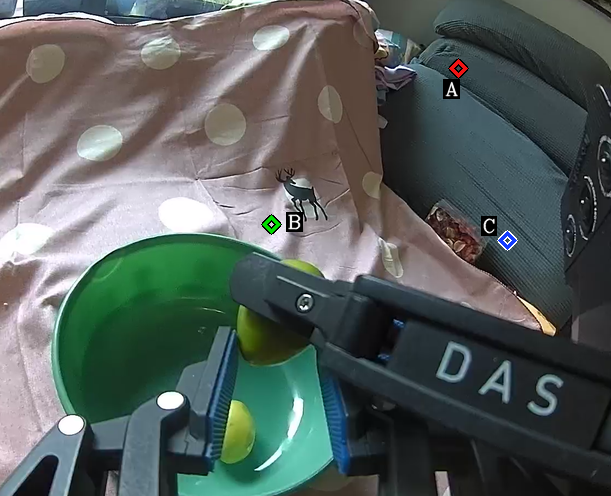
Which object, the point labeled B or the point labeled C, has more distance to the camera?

the point labeled C

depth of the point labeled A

758 millimeters

